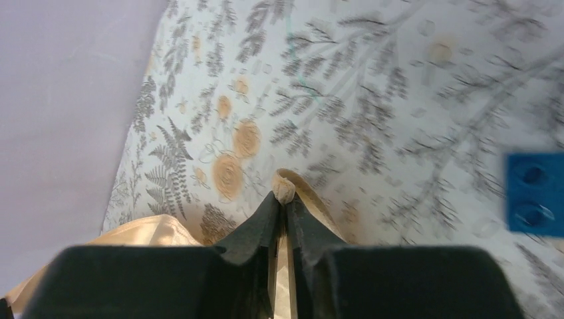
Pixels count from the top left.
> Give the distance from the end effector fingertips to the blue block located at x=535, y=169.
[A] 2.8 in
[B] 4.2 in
B
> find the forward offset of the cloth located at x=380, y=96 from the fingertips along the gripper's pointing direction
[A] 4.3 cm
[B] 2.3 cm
A
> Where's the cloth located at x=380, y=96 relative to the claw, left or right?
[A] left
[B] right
B
